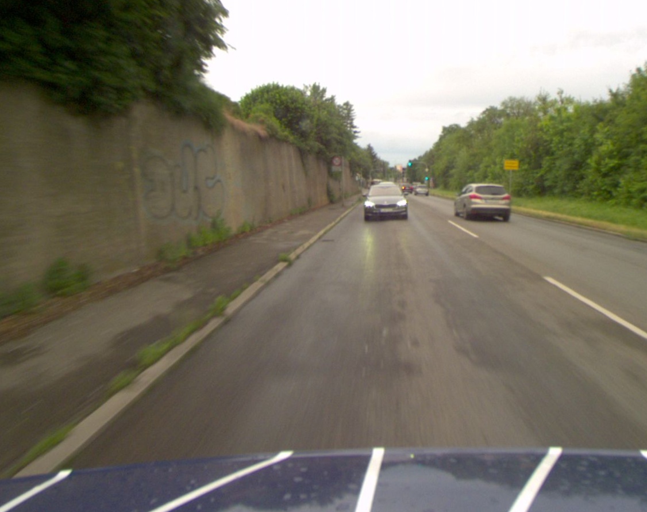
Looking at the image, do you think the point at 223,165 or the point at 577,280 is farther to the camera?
the point at 223,165

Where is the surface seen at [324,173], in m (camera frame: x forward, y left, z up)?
(36.06, -0.28, 5.79)

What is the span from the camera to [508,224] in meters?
19.3

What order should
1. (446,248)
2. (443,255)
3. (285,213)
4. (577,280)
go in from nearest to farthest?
(577,280) → (443,255) → (446,248) → (285,213)

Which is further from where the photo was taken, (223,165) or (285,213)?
(285,213)

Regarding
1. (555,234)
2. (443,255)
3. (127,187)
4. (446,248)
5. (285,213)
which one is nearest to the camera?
(127,187)

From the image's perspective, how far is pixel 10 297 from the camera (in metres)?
6.23

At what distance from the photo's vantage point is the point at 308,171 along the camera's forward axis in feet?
92.4

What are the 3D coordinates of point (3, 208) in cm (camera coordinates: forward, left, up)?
(614, 346, 56)

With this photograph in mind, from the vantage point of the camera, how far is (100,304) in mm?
7454

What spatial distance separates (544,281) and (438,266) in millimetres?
2262

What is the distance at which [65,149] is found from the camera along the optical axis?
727 centimetres

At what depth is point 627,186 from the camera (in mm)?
20873

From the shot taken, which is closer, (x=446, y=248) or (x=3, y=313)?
(x=3, y=313)

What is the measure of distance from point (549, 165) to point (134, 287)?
29345mm

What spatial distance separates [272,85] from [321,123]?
5.96 meters

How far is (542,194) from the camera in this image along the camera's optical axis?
33673 millimetres

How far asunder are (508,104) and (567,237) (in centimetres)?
6400

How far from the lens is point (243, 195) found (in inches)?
610

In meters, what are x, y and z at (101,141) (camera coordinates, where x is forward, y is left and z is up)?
(8.13, 3.28, 1.75)

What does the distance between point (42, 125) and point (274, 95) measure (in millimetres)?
19902

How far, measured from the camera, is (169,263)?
9953mm

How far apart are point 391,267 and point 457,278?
1.56 m
